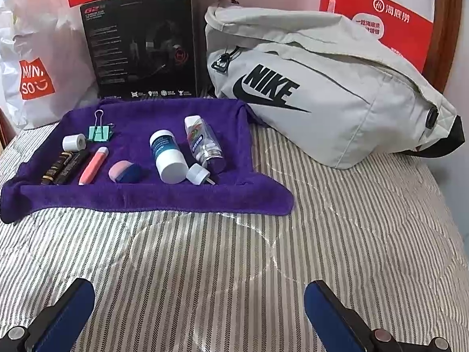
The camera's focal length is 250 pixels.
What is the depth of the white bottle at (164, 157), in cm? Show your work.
Physical size: about 3.3 cm
Edge pixels: (155, 161), (180, 151)
Size in the image = sqrt((180 - 155)^2 + (161 - 151)^2) = 27 px
Depth = focal length * physical size / size in the image = 250 * 3.3 / 27 = 30.6 cm
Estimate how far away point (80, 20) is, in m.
0.34
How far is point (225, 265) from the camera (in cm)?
24.2
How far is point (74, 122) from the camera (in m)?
0.40
